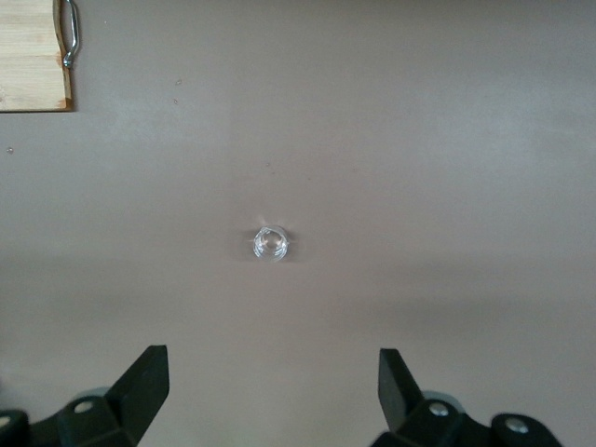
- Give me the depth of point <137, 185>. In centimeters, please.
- The depth is 56 cm.
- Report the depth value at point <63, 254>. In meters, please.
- Around 0.57 m.
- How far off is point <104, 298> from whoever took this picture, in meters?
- It's roughly 0.58 m from the lens.
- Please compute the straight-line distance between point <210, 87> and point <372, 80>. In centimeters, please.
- ~24 cm
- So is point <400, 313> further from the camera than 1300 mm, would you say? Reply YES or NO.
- NO
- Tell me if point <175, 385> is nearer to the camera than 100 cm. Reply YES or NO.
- YES
